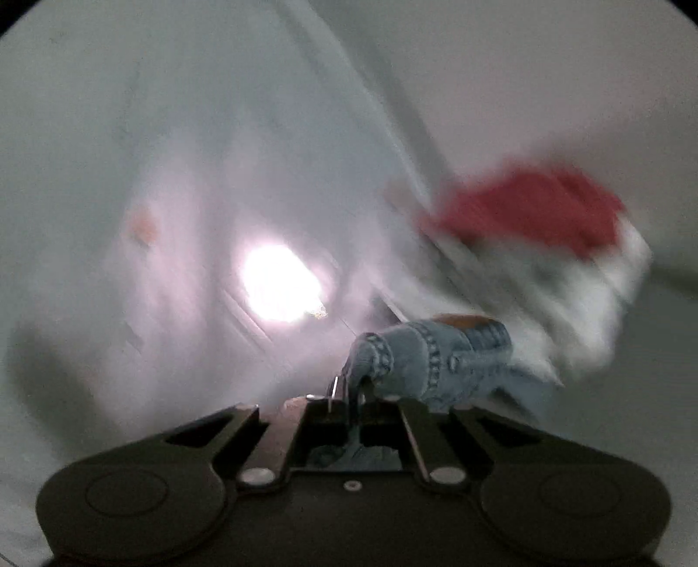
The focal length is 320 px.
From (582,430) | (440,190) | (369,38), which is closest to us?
(582,430)

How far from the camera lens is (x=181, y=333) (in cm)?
54.5

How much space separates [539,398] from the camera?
327 millimetres

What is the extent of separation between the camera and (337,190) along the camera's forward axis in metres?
0.627

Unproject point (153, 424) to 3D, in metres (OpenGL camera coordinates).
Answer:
(-0.426, -0.261, -0.546)

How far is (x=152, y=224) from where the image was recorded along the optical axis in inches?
19.23

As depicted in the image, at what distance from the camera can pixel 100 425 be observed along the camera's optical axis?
0.493 metres

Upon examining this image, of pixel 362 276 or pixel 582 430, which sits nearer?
pixel 582 430

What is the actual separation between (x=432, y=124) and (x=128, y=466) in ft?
2.260

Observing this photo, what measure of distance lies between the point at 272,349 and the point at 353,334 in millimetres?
175

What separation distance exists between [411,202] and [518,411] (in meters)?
0.493

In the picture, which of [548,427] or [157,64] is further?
[157,64]

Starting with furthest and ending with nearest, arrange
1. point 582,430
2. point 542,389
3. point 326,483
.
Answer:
point 542,389 → point 582,430 → point 326,483

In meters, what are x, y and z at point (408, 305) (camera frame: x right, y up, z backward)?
(0.070, -0.007, -0.431)

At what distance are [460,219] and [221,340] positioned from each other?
0.480 meters

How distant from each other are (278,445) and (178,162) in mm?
591

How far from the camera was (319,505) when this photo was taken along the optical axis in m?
0.048

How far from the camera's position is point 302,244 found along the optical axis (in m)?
0.636

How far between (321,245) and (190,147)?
0.331 m

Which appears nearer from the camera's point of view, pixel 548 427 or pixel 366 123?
pixel 548 427

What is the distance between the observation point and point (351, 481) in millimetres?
55

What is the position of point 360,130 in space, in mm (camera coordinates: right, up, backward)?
(9, 359, -618)

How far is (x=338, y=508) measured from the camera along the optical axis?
0.048m
